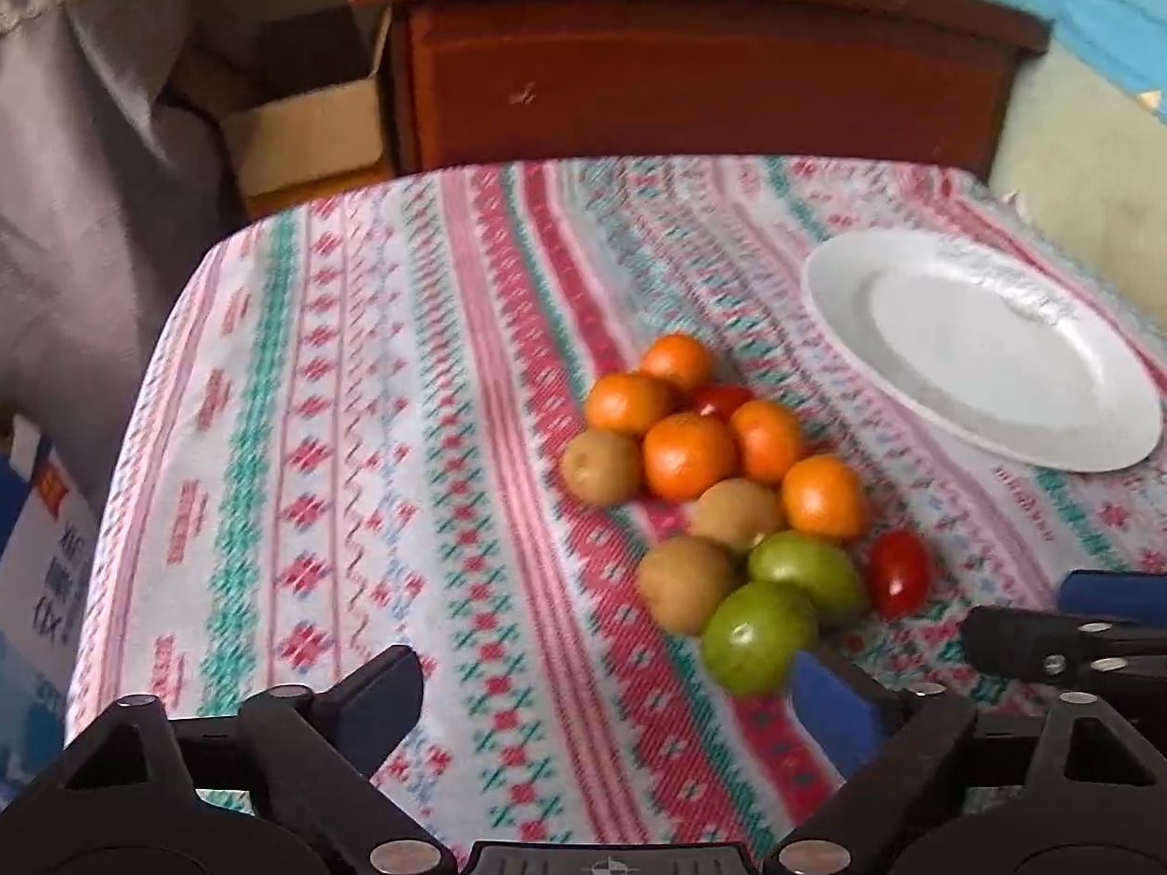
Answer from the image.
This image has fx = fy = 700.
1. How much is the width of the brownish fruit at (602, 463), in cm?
2.6 cm.
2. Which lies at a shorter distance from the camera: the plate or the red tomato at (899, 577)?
The red tomato.
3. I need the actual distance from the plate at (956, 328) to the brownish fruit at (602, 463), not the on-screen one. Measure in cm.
21.8 cm.
